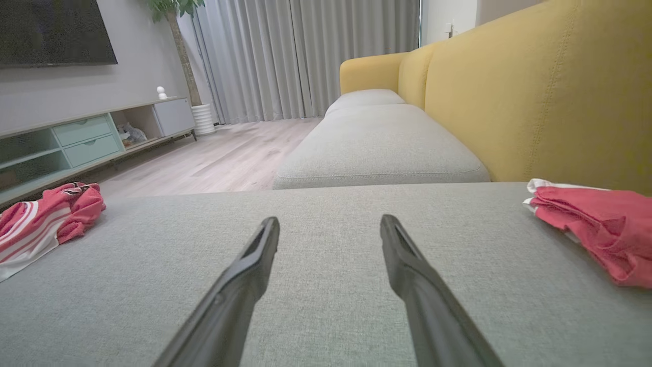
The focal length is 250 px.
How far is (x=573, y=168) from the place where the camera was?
478 mm

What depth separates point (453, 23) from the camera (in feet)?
5.900

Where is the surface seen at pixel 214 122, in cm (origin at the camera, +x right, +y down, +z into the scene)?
(-172.0, -125.9, 385.2)

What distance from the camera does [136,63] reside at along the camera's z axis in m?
2.506

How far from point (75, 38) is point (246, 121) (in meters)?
2.099

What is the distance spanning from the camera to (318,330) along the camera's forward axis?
19.9 cm

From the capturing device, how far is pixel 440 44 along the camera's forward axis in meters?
1.342

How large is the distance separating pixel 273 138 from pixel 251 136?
320 mm

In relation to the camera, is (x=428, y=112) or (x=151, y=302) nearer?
(x=151, y=302)

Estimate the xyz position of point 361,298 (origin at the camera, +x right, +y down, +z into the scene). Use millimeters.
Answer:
(31, 83, 220)

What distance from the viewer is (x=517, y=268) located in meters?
0.234

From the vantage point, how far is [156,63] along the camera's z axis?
2760 millimetres

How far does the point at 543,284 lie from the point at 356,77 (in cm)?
278.1

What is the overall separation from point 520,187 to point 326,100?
345.2 centimetres

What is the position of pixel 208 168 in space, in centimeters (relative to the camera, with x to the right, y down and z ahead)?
(-90.8, -27.3, 193.2)

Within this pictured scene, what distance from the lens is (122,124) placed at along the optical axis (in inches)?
90.07

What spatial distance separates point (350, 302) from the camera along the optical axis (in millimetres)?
218

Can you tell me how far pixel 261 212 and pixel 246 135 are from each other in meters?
2.804

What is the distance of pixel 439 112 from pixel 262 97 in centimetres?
310.2

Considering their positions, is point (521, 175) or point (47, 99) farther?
point (47, 99)

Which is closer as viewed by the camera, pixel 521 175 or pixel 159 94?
pixel 521 175

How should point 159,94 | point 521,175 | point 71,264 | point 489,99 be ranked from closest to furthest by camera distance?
point 71,264, point 521,175, point 489,99, point 159,94

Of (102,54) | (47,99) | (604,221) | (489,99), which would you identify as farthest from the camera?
(102,54)
